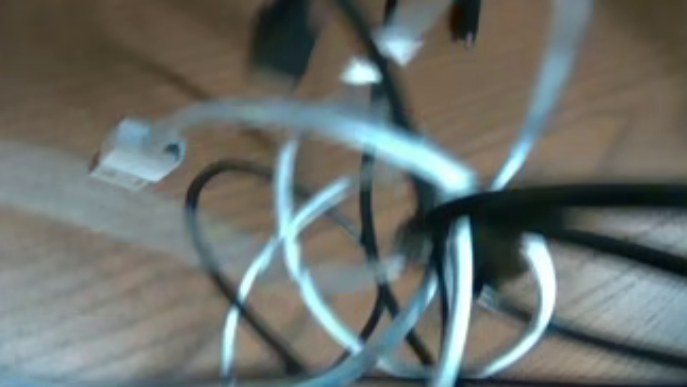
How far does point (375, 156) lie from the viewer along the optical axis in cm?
30.8

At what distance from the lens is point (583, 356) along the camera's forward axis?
0.392 meters

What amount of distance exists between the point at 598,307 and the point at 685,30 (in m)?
0.194

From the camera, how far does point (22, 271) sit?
229mm

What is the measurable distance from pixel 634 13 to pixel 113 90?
0.316 meters

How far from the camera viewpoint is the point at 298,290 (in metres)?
0.286

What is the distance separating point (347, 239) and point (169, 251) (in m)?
0.079

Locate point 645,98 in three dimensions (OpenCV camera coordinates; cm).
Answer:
(18.7, -5.8, 42.3)

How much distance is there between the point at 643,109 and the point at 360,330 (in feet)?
0.789

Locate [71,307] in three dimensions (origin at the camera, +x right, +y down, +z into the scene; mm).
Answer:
(-93, 39, 238)

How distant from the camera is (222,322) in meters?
0.268

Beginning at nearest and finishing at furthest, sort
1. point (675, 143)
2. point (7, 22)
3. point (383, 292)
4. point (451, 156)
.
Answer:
point (7, 22)
point (383, 292)
point (451, 156)
point (675, 143)

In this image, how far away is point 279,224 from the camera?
0.282m

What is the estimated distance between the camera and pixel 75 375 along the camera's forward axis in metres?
0.238

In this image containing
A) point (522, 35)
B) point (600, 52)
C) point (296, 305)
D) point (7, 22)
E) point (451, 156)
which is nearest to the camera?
point (7, 22)

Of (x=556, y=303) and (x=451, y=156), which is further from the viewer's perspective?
(x=556, y=303)

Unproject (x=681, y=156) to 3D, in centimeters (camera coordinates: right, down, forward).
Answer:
(22.2, -2.4, 44.6)

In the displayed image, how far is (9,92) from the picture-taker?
22.7cm

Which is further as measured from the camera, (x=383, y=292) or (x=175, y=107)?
(x=383, y=292)

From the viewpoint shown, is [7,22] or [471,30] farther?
[471,30]

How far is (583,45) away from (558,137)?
5.7 centimetres

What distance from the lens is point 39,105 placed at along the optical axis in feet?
0.761

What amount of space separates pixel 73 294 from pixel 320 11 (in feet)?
0.487
